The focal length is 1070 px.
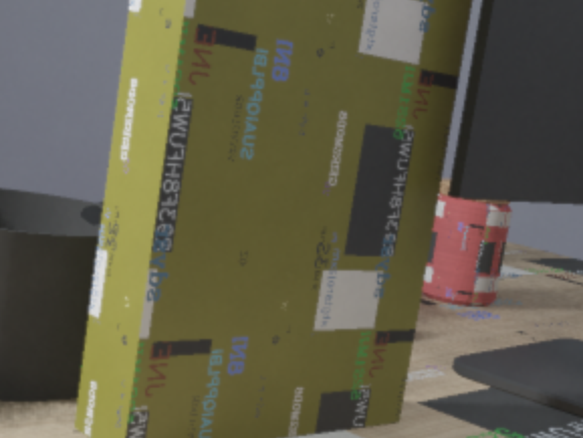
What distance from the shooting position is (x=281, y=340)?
58.3 centimetres

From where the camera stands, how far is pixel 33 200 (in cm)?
74.2

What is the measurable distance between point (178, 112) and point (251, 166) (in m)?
0.053

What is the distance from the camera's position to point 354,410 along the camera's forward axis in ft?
2.068

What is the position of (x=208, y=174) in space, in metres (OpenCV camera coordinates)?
(-0.040, -0.022, 0.531)

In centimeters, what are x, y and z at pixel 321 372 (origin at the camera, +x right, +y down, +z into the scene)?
(1.7, 8.8, 60.7)

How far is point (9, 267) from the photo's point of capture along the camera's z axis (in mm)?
582

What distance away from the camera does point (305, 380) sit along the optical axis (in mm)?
600

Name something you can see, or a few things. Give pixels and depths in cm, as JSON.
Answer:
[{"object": "box", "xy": [271, 154], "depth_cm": 55.3}, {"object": "jar", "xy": [467, 251], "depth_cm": 108.4}]

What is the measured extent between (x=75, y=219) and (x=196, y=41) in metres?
0.264

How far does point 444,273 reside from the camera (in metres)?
1.092

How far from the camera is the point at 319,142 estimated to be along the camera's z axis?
573 millimetres

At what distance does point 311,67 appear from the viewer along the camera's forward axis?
559 mm
